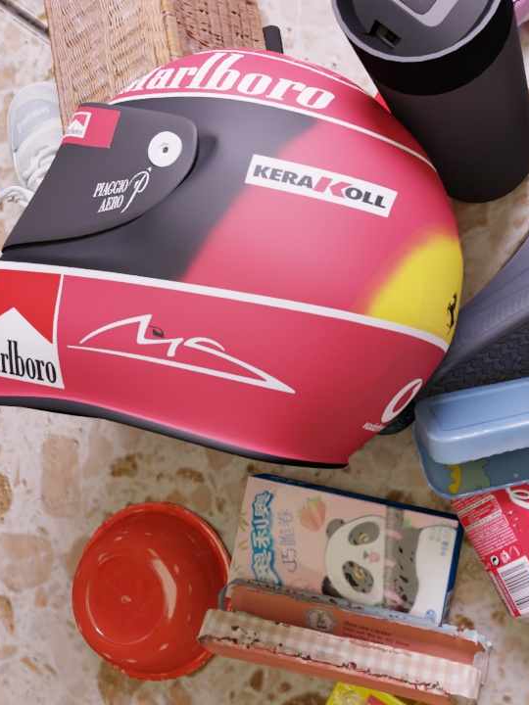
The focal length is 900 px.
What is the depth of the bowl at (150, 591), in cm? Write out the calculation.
Edge pixels: (152, 502), (152, 681)
Physical size ≈ 12.9 cm
Size in the image = 681 - 502 = 179 px
Distance from the camera = focal length × physical size / size in the image = 900 × 12.9 / 179 = 64.9 cm
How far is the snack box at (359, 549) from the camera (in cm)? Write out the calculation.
Edge pixels: (238, 525), (455, 573)
Physical size ≈ 15.3 cm
Size in the image = √((455 - 238)² + (573 - 525)²) = 222 px
Distance from the camera = focal length × physical size / size in the image = 900 × 15.3 / 222 = 62.0 cm
